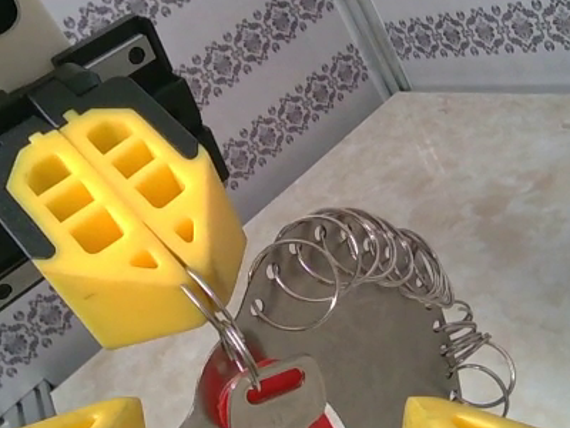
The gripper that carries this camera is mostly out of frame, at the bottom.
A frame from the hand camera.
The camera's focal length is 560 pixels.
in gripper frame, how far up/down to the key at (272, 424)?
Down by 1.5 inches
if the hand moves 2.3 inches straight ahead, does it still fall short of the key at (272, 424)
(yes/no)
No
